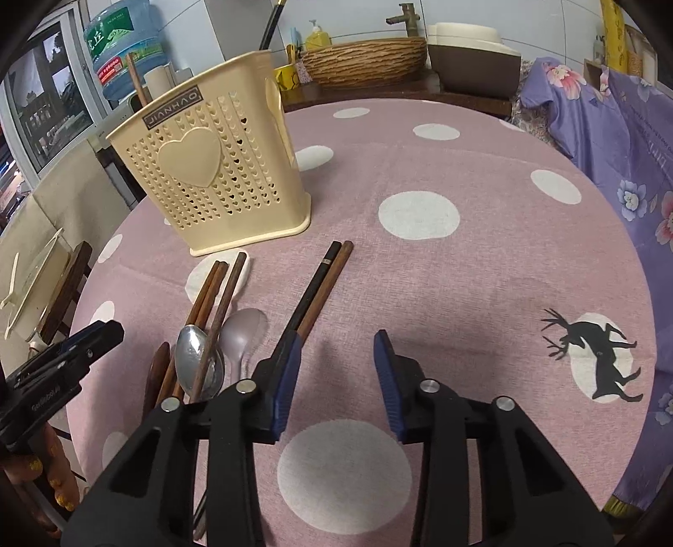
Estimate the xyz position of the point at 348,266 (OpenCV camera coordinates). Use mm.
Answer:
(8, -4, 191)

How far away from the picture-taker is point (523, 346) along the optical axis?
0.12 meters

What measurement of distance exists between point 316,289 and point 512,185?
0.23 m

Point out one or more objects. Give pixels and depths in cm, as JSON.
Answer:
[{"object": "steel spoon", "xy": [187, 354], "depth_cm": 15.2}, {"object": "pink polka-dot worktop", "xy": [483, 269], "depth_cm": 16.4}, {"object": "pale translucent spoon", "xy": [242, 332], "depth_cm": 17.1}, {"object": "black chopstick", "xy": [313, 286], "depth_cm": 17.8}]

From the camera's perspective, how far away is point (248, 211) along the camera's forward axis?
0.673 ft

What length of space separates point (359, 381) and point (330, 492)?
0.07m

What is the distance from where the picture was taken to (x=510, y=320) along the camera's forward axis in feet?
0.45

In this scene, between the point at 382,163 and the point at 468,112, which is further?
the point at 468,112

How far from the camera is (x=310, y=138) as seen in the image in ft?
1.22

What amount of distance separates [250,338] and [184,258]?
0.470ft

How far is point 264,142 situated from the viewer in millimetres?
158

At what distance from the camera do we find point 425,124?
0.34 metres

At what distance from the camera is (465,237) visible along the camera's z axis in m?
0.18

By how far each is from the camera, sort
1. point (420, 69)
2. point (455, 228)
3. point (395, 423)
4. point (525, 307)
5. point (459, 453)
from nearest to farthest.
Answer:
point (459, 453)
point (395, 423)
point (525, 307)
point (455, 228)
point (420, 69)

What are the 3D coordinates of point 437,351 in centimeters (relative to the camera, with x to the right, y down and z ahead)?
(5.8, 4.6, 13.7)

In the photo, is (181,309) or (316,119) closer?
(181,309)

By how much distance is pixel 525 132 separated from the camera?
0.963ft
